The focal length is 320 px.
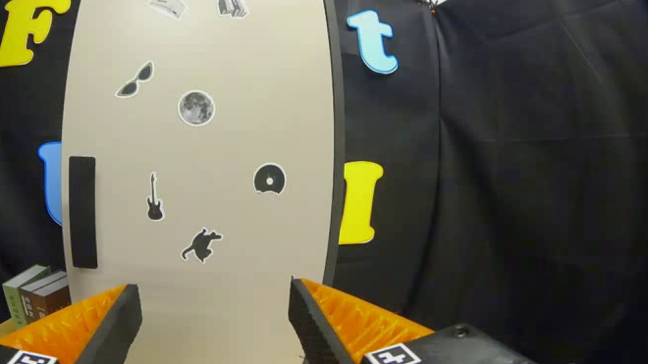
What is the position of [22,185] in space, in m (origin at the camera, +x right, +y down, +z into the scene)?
(-0.857, 0.041, 0.633)

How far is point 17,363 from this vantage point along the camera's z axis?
45 mm

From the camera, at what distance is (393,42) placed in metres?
1.104

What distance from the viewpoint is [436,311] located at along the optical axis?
114.4 centimetres

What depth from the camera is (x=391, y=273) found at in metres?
1.171

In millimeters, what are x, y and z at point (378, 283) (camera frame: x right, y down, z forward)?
(228, 428, 1158)

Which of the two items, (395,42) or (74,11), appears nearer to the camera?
(74,11)

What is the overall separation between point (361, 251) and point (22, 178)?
3.742ft

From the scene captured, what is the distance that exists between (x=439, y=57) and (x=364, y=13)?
37.0cm

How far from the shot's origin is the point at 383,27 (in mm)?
1087

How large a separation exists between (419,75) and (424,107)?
0.462 feet

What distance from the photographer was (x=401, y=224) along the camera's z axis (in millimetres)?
1159

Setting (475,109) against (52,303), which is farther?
(475,109)

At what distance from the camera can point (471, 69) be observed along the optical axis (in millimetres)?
1075

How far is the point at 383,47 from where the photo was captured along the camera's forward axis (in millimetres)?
1090

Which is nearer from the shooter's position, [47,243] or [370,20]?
[47,243]

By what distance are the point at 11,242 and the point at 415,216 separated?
138.3cm
